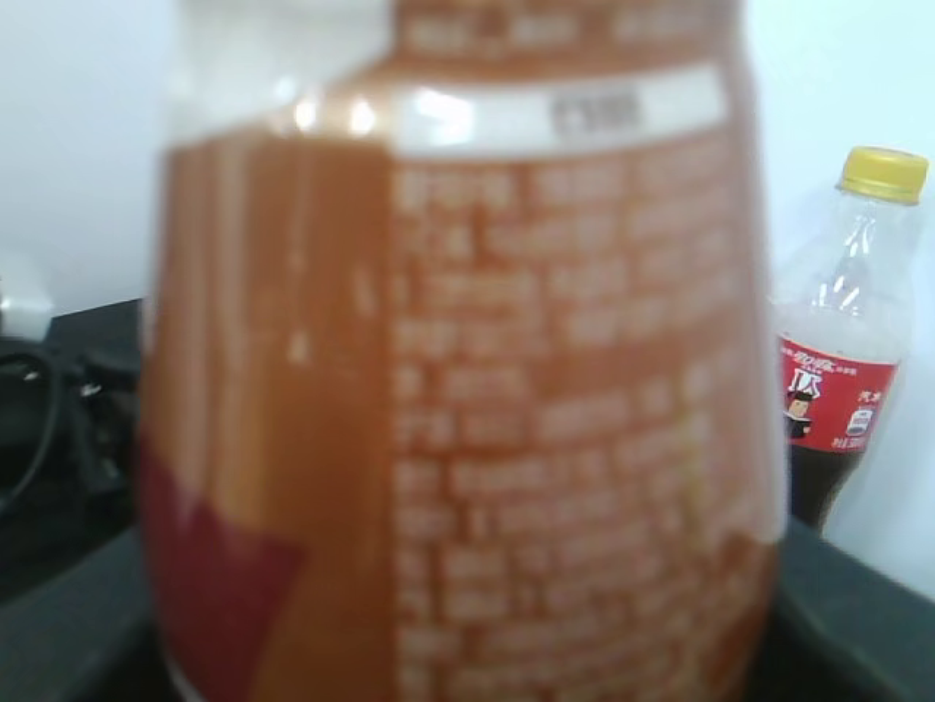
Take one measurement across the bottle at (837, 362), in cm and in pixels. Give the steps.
True size ≈ 17.2 cm
Opposite edges: (823, 520), (858, 147)
Size in the image = √((858 - 823)² + (520 - 147)²) = 375 px
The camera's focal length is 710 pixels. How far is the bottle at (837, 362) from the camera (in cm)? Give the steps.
Distance from the camera = focal length · true size / size in the image = 710 · 17.2 / 375 = 32.6 cm
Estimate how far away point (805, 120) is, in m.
0.35
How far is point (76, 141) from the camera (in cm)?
50.1
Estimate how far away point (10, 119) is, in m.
0.49
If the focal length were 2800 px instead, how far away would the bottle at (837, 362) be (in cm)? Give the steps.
Distance from the camera = focal length · true size / size in the image = 2800 · 17.2 / 375 = 128.4 cm
